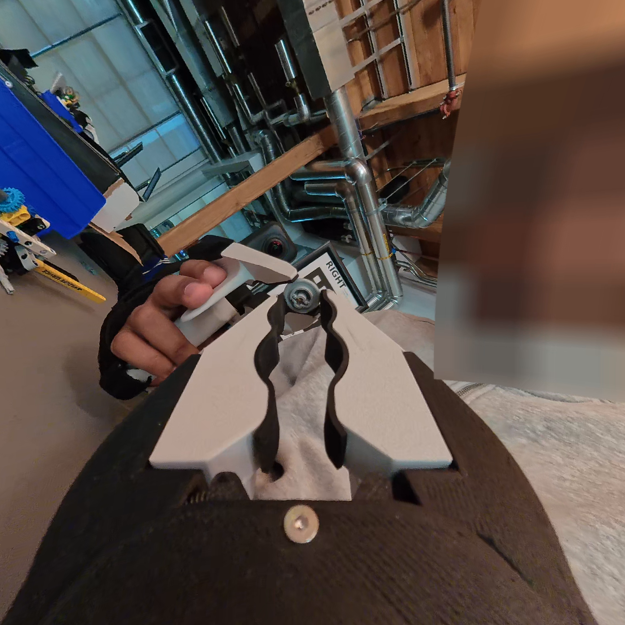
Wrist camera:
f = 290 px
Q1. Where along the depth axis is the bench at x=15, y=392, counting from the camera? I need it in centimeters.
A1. 17.2 cm

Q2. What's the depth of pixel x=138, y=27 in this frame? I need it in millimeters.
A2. 4819 mm

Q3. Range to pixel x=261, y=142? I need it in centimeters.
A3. 387.5 cm

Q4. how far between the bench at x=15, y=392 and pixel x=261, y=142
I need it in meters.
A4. 4.349 m

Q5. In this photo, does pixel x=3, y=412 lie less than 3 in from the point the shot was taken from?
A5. no

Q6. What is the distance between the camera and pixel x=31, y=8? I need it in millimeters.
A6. 4734 mm

